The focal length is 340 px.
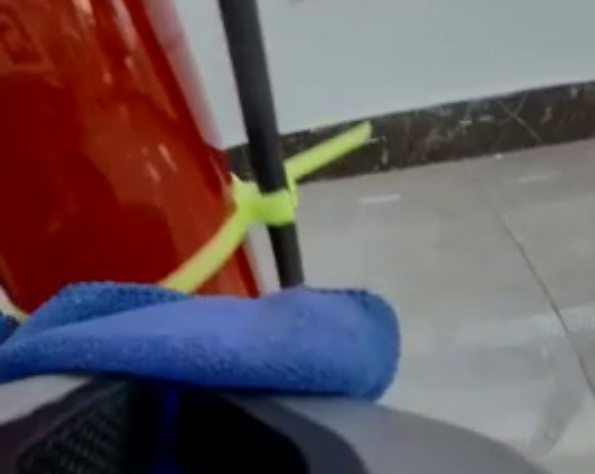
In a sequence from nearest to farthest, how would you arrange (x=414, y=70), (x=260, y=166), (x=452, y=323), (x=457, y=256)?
(x=260, y=166) → (x=452, y=323) → (x=457, y=256) → (x=414, y=70)

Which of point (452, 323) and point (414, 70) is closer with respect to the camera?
point (452, 323)

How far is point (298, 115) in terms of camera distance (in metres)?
0.536

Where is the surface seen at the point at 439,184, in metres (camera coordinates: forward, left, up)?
(0.523, -0.215, 0.073)

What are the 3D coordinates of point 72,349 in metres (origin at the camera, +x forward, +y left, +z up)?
(0.076, 0.058, -0.033)

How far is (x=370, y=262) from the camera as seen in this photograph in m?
0.420

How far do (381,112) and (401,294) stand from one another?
0.964ft

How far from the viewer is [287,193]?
14.2cm

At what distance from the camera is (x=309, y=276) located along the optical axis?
16.50 inches

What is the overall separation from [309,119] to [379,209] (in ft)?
0.584

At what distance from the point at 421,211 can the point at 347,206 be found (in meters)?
0.105

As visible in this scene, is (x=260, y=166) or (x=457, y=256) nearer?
(x=260, y=166)

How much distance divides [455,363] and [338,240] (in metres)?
0.214

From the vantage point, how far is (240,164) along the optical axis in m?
0.592

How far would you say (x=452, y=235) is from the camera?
0.429m

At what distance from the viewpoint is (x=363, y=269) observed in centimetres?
41.3

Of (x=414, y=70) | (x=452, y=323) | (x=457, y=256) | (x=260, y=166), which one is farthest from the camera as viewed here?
(x=414, y=70)

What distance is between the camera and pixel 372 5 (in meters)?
0.438

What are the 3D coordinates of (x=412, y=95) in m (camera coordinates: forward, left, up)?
(0.511, -0.186, 0.208)

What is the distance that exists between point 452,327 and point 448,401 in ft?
0.244

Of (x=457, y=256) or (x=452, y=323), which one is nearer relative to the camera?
(x=452, y=323)

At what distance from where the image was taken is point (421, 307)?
1.162ft

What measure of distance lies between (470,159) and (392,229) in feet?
0.723
